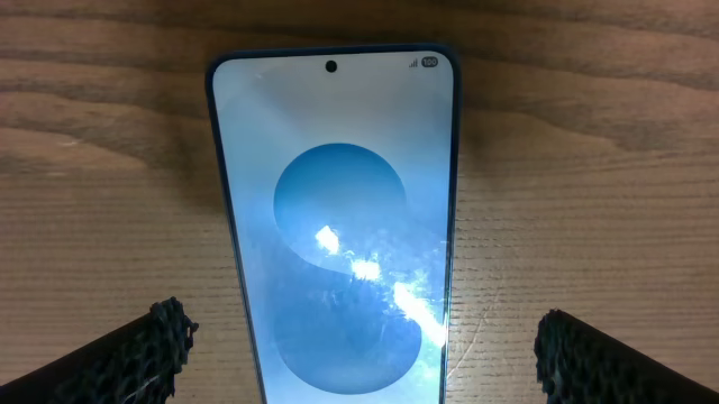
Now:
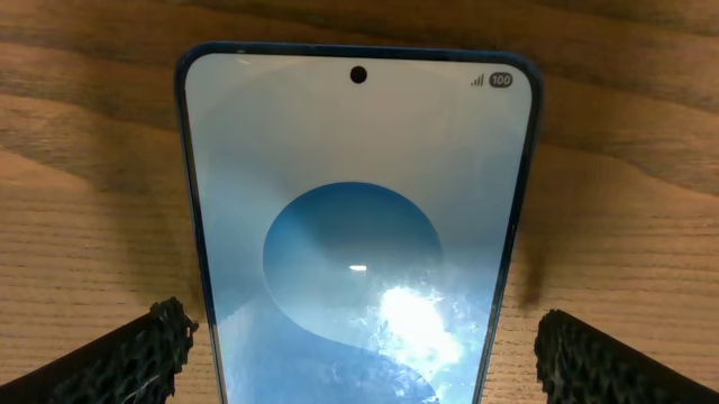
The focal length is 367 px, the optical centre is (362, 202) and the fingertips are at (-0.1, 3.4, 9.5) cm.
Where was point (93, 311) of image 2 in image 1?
[148, 265]
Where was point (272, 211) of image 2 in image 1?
[278, 169]
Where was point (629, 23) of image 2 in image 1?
[520, 16]
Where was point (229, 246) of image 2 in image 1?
[248, 198]
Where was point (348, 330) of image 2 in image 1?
[342, 261]
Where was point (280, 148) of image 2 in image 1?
[281, 123]
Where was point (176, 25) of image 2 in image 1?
[205, 43]
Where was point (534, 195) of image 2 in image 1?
[471, 148]
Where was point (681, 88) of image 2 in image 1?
[566, 59]
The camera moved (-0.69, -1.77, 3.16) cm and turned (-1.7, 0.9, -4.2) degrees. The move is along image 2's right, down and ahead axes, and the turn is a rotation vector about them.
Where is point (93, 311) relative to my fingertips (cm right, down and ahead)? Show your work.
Same point in image 1: (148, 265)
Lens distortion: small
Without the rotation = (148, 265) rotated by (1.7, -0.9, 4.2) degrees = (137, 238)
Shift in y = 238 - 311 = -73 px
Pixels from centre = 238 - 202 = 36 px
Depth = (focal length · move down - pixels from centre · move ahead) / shift = (367 · (-1.77) - 36 · 3.16) / (-73) = (-649.59 - 113.76) / (-73) = -763.35 / (-73) = 10.5 cm
Right of the camera = (x - centre x) · depth / focal length = (93 - 362) · 10.5 / 367 = -7.7 cm
Down from the camera = (y - centre y) · depth / focal length = (311 - 202) · 10.5 / 367 = 3.1 cm
Offset = (right, down, depth) - fingertips = (-7.7, 3.1, 10.5) - (-0.1, 3.4, 9.5) = (-7.6, -0.3, 1.0) cm
Between the fingers? no
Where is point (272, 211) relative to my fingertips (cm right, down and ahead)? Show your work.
Same point in image 1: (278, 169)
Lens distortion: small
Without the rotation = (278, 169) rotated by (1.7, -0.9, 4.2) degrees = (275, 152)
Shift in y = 152 - 211 = -59 px
Pixels from centre = 152 - 202 = -50 px
Depth = (focal length · move down - pixels from centre · move ahead) / shift = (367 · (-1.77) - (-50) · 3.16) / (-59) = (-649.59 - (-158)) / (-59) = -491.59 / (-59) = 8.3 cm
Right of the camera = (x - centre x) · depth / focal length = (272 - 362) · 8.3 / 367 = -2.0 cm
Down from the camera = (y - centre y) · depth / focal length = (211 - 202) · 8.3 / 367 = 0.2 cm
Offset = (right, down, depth) - fingertips = (-2.0, 0.2, 8.3) - (-0.1, 3.4, 9.5) = (-1.9, -3.2, -1.2) cm
Between the fingers? no
